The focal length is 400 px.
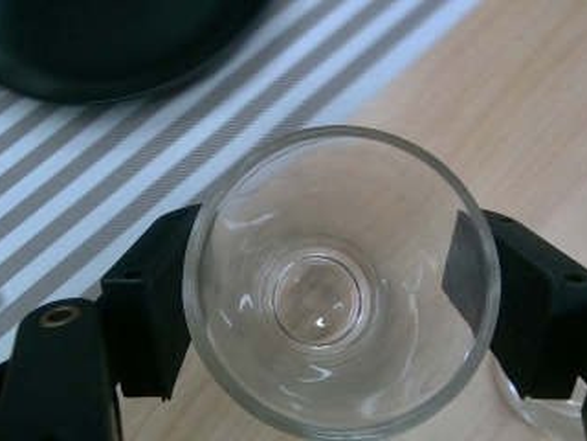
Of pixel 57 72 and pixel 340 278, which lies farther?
pixel 57 72

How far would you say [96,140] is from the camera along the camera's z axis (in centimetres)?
23.5

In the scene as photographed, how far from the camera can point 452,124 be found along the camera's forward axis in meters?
0.226

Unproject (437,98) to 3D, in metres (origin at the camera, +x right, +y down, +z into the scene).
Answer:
(0.084, -0.071, 0.230)

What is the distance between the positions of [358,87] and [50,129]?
0.186 meters

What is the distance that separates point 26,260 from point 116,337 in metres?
0.186

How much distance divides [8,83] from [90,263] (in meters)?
0.116

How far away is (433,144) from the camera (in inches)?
8.79

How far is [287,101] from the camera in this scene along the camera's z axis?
234 millimetres

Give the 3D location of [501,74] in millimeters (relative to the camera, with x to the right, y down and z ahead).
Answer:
(122, -85, 231)

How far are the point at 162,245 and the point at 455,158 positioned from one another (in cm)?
18.5

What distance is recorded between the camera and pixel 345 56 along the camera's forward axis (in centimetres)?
23.9

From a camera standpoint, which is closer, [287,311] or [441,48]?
[287,311]

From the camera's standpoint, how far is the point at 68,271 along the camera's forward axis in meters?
0.218

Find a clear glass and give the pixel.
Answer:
[342,280]

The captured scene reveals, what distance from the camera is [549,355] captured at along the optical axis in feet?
0.242

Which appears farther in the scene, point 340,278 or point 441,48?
point 441,48

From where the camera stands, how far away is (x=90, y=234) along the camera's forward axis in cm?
22.2
